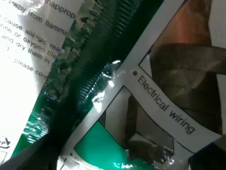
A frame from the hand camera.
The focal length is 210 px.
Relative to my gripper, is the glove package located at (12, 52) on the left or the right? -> Left.
